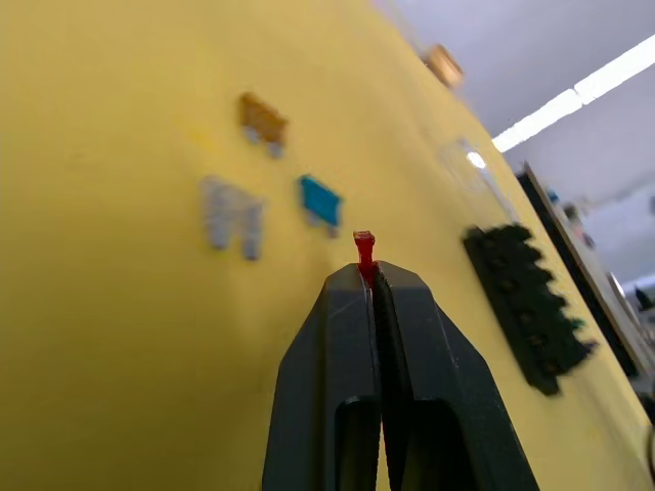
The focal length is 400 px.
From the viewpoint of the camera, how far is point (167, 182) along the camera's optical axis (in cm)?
10.8

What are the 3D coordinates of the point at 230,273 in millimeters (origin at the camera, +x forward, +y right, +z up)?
(108, -26, -8)

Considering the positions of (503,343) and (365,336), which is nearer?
(365,336)

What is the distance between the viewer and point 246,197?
0.419 feet

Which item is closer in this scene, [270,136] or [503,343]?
[270,136]

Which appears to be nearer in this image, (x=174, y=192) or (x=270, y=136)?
(x=174, y=192)

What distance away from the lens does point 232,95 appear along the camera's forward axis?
0.154 m

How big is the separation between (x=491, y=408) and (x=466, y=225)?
28.1cm

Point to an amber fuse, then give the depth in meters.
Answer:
(263,120), 0.158 meters

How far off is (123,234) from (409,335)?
0.068 metres

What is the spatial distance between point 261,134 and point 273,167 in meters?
0.015

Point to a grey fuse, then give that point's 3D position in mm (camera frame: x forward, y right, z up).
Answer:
[232,214], at (119, -28, 9)

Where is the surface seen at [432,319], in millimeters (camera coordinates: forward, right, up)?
(71, 19, -13)

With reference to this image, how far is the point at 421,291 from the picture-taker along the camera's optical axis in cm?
7.7

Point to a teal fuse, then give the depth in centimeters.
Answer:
[319,203], 15.9 centimeters

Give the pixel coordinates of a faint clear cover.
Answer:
(473, 172)

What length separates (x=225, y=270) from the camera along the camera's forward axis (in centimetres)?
10.7

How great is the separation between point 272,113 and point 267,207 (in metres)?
0.051

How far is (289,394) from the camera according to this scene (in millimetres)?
62

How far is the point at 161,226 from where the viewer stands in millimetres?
100

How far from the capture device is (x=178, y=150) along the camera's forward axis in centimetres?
11.7

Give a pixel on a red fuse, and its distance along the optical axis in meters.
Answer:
(363,247), 0.104 meters
